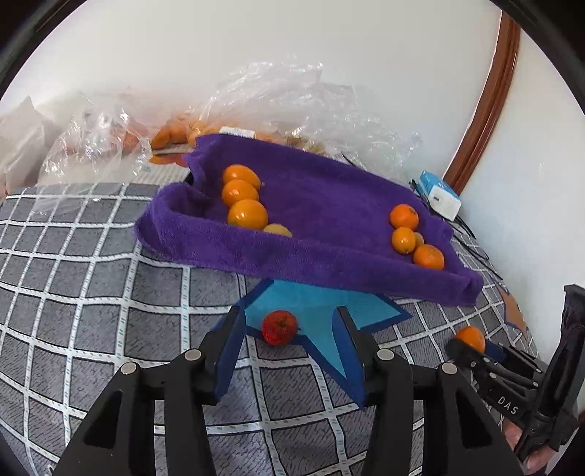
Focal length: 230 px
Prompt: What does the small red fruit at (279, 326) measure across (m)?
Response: 0.023m.

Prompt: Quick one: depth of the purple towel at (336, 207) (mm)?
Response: 275mm.

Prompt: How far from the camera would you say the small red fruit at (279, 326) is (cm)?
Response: 13.0cm.

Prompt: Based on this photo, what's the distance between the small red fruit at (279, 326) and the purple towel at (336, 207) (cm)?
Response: 18.9cm.

